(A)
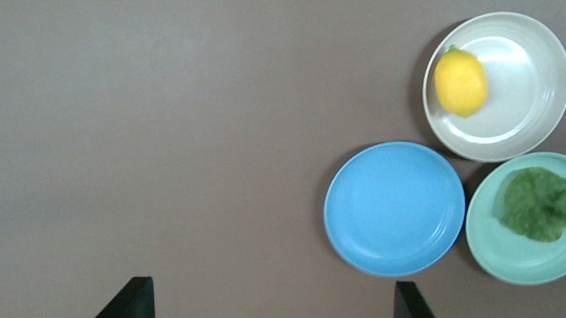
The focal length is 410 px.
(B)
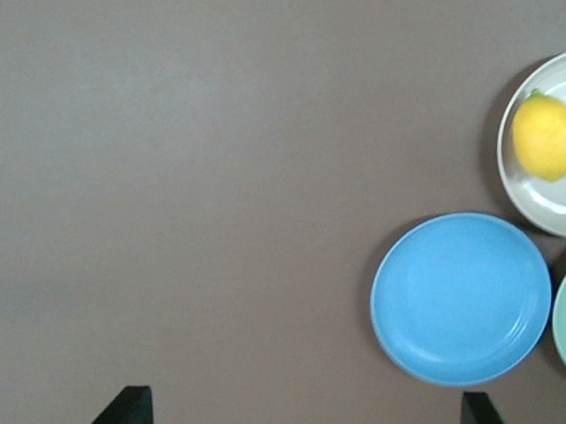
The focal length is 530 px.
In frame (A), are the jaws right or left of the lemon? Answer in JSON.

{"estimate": "left"}

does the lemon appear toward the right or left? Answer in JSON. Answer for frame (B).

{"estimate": "right"}

